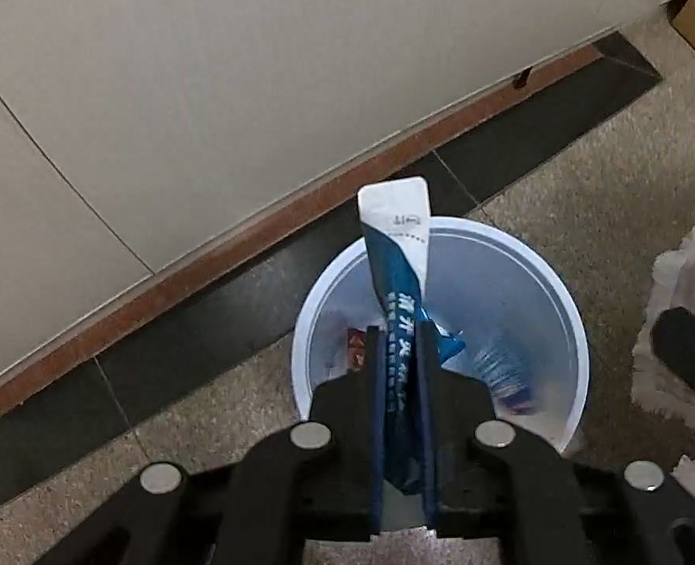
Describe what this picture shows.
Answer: A black gripper holds a blue and white packet over an open bin with some wrappers in it, beside a pale wall or cabinet on a speckled floor.
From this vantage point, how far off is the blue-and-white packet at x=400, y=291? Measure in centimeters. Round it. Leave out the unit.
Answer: 13
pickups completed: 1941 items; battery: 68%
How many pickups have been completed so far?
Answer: 1941 items have been picked up so far.
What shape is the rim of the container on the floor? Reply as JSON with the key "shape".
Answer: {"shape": "round"}
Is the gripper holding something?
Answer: Yes, it is.
